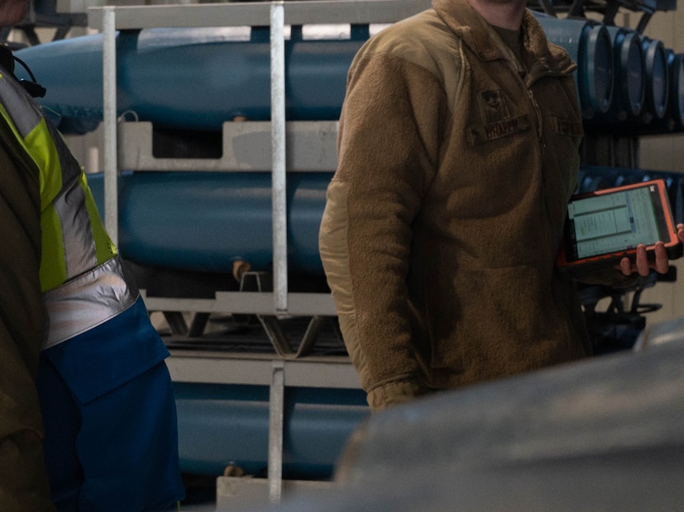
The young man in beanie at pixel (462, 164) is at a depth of 2.39 meters.
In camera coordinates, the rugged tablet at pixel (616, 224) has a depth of 2.48 meters.
